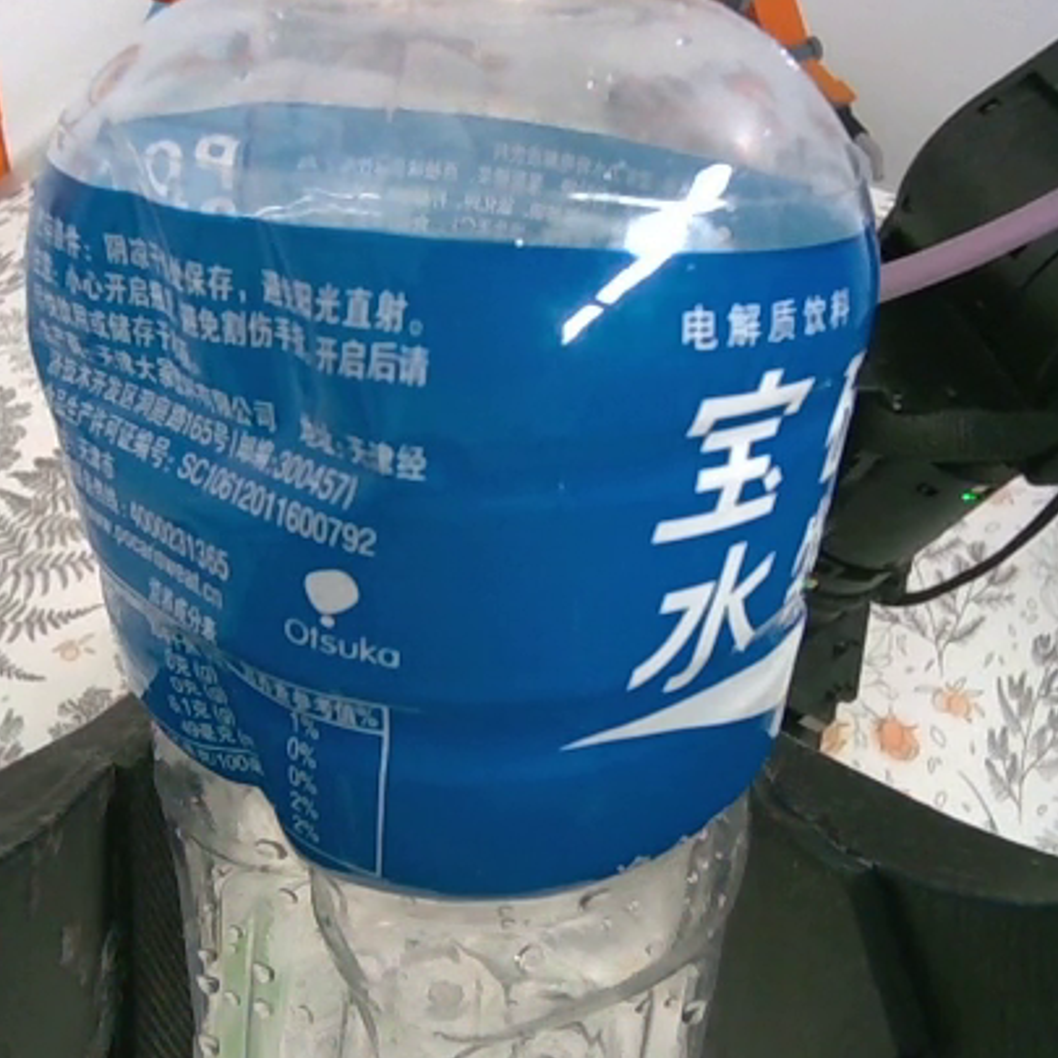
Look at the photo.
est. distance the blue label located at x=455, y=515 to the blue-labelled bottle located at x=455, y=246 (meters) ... 0.015
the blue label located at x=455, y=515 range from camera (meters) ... 0.058
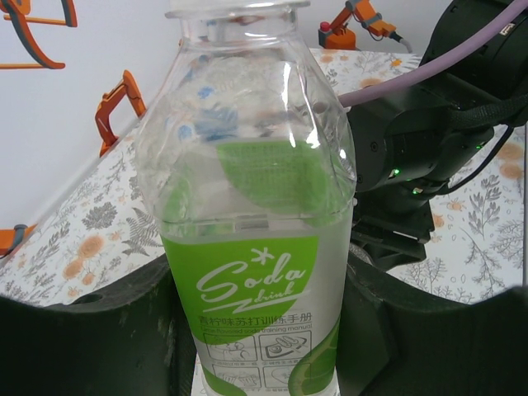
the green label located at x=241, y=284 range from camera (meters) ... 0.083
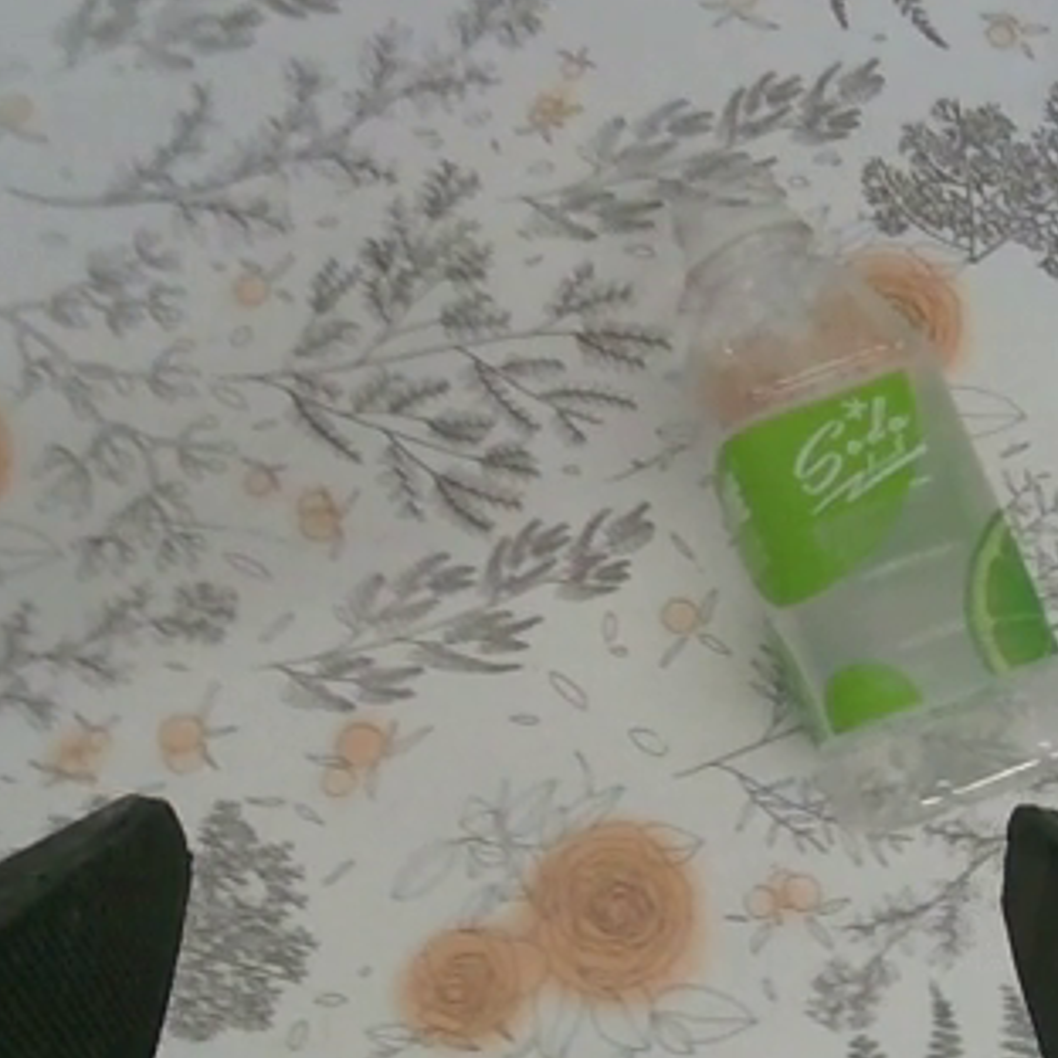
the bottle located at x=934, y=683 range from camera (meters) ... 0.287
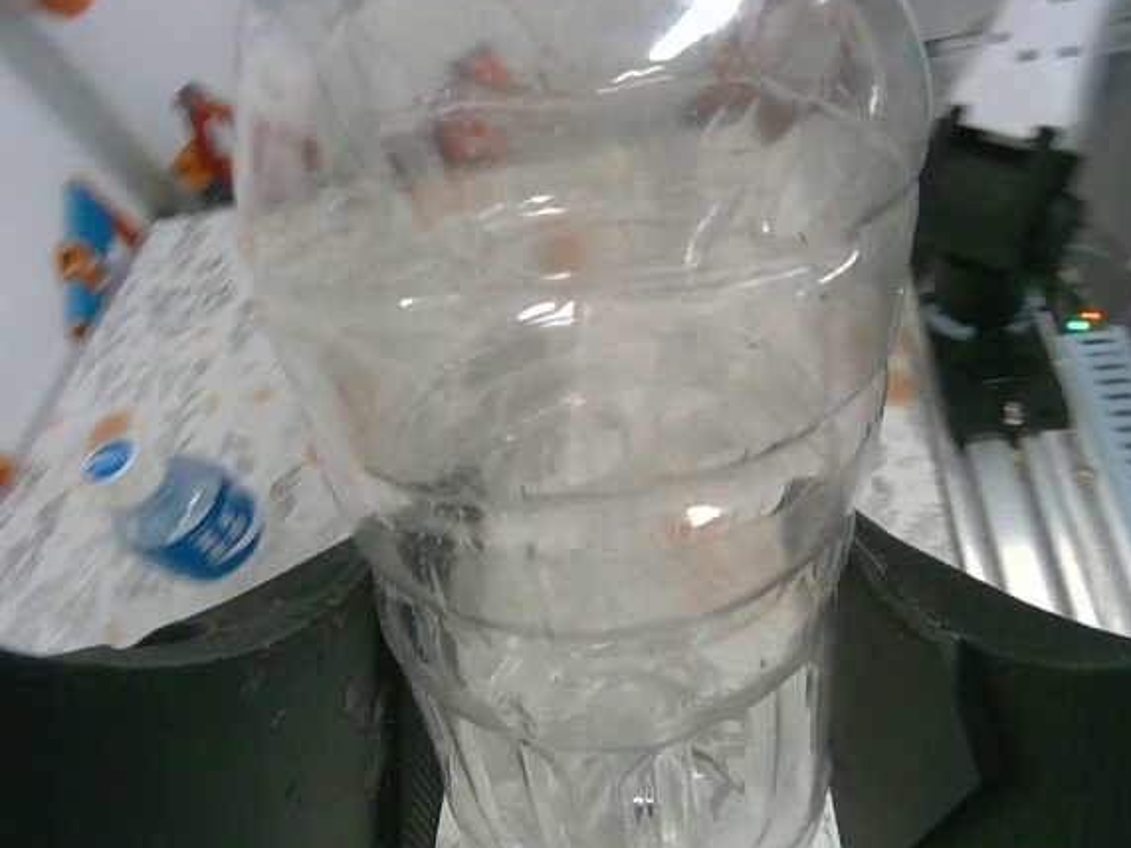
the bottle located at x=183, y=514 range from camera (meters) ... 0.409
